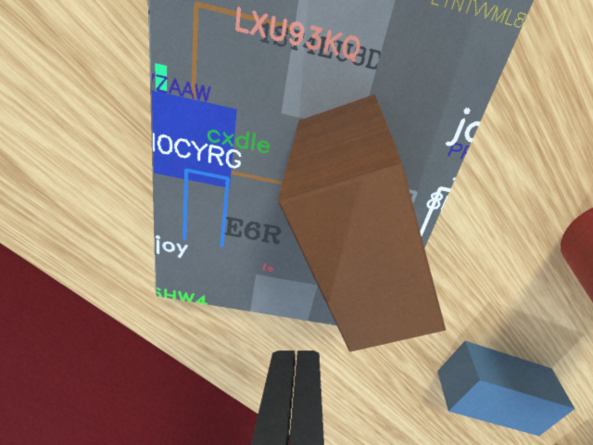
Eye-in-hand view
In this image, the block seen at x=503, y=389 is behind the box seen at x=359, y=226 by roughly 145 mm.
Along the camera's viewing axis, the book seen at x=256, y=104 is 159 mm out.
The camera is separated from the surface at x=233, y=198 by 184 mm.
